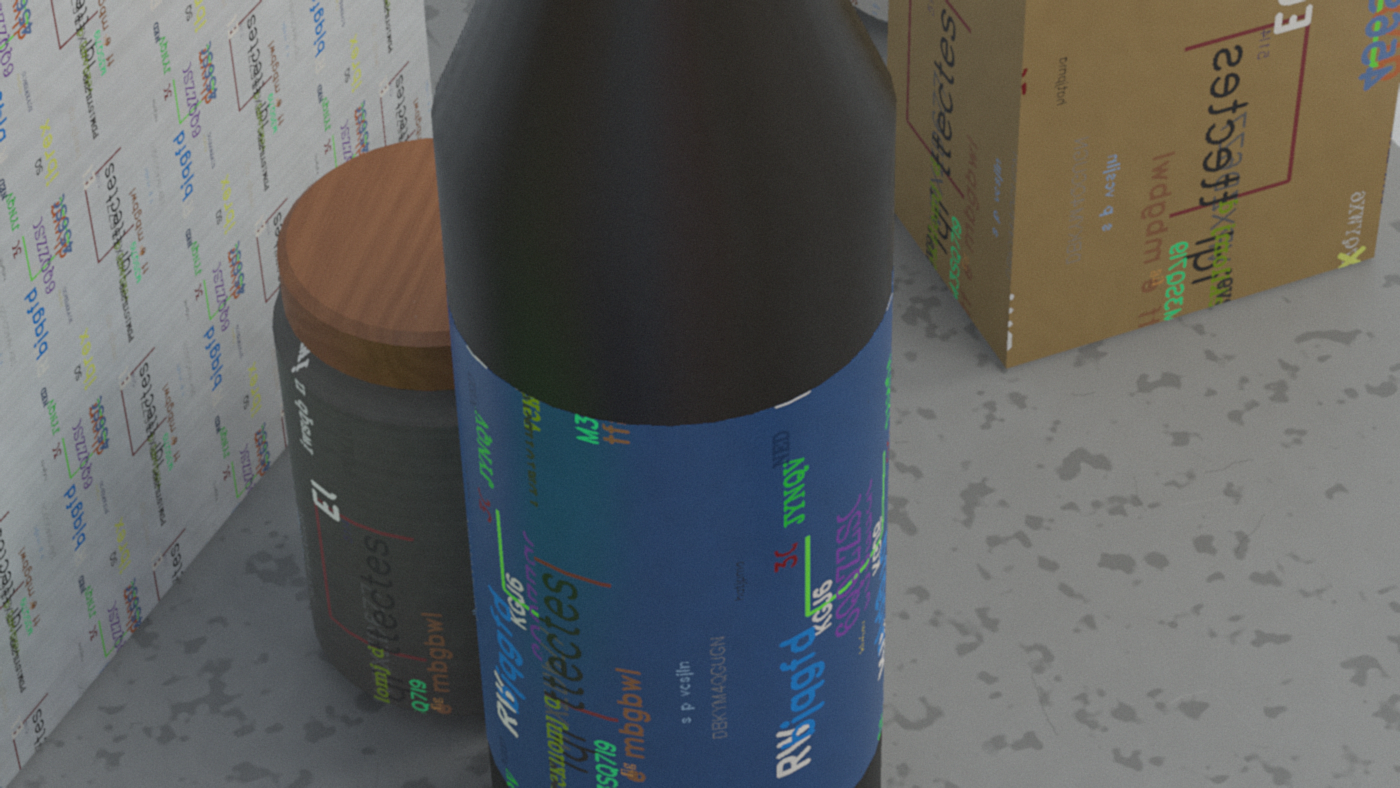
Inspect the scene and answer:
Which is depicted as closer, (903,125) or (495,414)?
(495,414)

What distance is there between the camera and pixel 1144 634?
74.1 cm

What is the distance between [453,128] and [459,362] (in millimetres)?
49

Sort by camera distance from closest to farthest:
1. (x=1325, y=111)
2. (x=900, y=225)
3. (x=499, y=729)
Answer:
1. (x=499, y=729)
2. (x=1325, y=111)
3. (x=900, y=225)

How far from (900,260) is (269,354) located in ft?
0.513

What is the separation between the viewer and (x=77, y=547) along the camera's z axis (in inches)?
28.06

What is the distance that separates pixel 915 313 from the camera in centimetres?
81.6

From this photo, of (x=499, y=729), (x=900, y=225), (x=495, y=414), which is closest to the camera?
(x=495, y=414)

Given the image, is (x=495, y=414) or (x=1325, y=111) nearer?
(x=495, y=414)

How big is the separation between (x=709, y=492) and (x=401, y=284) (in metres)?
0.106

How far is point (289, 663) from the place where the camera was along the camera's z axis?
2.426 feet

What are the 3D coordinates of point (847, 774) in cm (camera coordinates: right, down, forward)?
(2.7, 7.0, 65.4)

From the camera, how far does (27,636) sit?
0.705 meters

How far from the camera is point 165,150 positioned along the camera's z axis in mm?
698

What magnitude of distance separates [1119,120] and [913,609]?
0.379 feet

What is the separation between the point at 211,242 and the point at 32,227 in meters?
0.070

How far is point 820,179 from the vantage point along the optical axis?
1.813 ft

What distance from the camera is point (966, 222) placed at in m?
0.798

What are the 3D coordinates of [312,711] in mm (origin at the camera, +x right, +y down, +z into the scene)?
(-80, 66, 729)

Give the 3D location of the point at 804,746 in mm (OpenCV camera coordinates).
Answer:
(19, 64, 636)

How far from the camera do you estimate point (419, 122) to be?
2.624 ft
